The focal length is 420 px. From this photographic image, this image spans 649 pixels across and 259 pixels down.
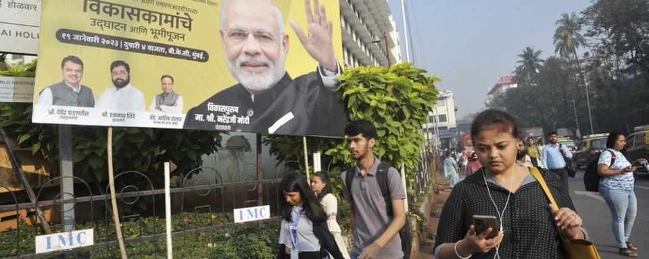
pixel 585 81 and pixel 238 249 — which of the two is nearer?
pixel 238 249

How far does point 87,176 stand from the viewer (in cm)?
519

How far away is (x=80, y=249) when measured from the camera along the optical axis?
339 centimetres

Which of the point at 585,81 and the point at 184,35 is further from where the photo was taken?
the point at 585,81

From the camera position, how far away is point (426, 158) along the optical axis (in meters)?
15.6

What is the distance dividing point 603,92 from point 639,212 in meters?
36.5

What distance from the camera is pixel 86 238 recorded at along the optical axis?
317cm

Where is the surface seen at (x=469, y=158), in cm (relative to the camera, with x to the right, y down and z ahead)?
(367, 73, 1062)

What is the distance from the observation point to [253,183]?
4.42m

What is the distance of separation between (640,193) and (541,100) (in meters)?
50.7

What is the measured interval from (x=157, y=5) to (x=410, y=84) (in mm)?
3305

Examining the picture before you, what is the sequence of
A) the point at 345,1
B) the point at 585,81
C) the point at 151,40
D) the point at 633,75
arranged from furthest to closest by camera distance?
the point at 585,81
the point at 633,75
the point at 345,1
the point at 151,40

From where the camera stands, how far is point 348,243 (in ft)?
17.0

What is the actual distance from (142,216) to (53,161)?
122 cm

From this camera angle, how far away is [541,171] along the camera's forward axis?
1829 millimetres

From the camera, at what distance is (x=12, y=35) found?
3.88m

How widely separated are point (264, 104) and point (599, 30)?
120 feet

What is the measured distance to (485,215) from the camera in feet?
5.48

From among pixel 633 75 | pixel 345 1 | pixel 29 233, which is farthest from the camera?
pixel 633 75

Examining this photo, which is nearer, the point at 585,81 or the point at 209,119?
the point at 209,119

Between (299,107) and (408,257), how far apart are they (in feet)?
8.83

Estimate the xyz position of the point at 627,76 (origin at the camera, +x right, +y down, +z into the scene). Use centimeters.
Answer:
(2626, -460, 3628)

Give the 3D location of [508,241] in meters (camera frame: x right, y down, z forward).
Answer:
(0.76, 0.46, 1.73)
